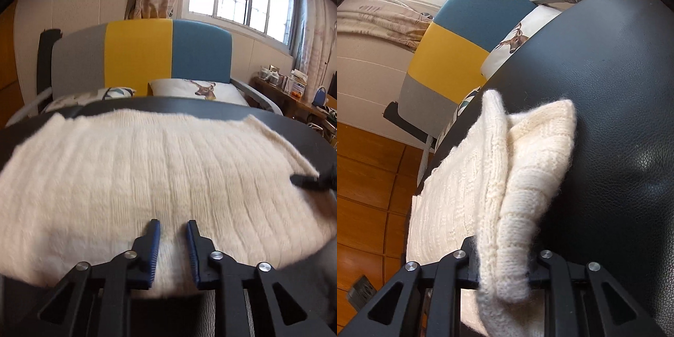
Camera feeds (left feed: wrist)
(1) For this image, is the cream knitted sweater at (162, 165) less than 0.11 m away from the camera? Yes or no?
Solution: No
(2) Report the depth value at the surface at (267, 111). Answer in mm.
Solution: Approx. 466 mm
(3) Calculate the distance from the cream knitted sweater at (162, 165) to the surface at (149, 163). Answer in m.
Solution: Approx. 0.013 m
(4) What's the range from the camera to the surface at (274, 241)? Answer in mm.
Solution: Approx. 108 mm
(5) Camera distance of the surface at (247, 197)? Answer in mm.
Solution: Approx. 143 mm
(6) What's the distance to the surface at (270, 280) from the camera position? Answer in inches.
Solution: Approx. 2.0 in
